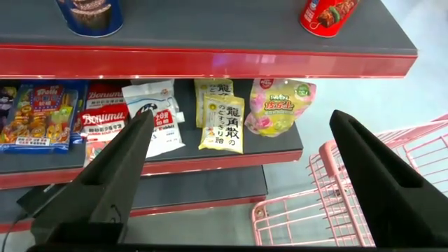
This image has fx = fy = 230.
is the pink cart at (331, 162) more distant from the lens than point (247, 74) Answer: Yep
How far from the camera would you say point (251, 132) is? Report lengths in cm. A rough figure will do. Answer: 73
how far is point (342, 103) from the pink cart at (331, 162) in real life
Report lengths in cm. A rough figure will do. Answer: 120
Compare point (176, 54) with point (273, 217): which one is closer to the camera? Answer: point (176, 54)
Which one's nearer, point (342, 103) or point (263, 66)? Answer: point (263, 66)
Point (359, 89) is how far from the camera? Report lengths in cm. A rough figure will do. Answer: 160
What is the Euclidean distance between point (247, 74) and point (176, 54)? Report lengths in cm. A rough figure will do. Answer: 11
